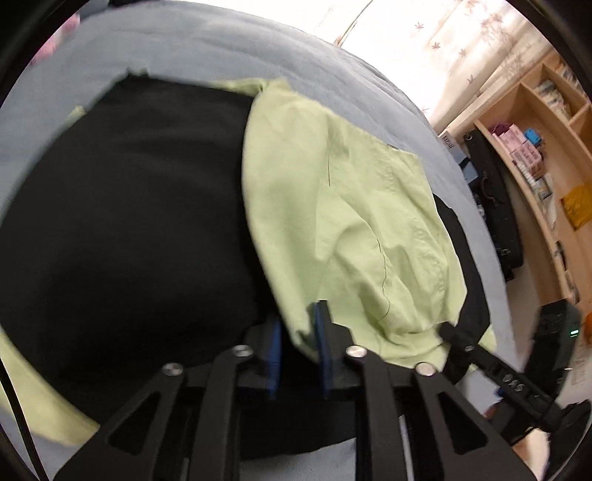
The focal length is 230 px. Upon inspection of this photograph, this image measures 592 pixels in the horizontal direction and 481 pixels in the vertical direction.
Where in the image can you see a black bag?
(496,207)

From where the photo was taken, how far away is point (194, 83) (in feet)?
0.553

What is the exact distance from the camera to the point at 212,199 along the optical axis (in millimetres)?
126

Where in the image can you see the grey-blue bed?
[185, 44]

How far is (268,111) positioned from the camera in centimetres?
16.3

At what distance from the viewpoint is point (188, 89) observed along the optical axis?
0.158 metres

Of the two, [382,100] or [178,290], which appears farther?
[382,100]

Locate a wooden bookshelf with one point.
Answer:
(548,148)

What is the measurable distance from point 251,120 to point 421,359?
229 mm

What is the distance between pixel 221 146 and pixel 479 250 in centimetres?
54.9

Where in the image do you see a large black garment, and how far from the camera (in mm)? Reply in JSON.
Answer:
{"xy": [130, 222], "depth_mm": 95}

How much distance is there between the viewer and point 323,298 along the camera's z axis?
0.124 meters

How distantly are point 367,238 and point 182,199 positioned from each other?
0.123 meters

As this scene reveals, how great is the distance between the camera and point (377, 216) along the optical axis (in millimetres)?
182

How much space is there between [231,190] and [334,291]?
87 mm

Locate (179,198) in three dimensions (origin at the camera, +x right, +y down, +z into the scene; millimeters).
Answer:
(-65, -30, 116)

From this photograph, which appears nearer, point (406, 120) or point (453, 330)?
point (453, 330)

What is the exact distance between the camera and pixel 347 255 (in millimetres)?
137

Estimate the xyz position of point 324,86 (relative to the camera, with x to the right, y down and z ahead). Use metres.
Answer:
(0.053, -0.293, 0.325)

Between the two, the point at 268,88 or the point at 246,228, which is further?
the point at 268,88

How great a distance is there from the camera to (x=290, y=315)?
0.102 meters
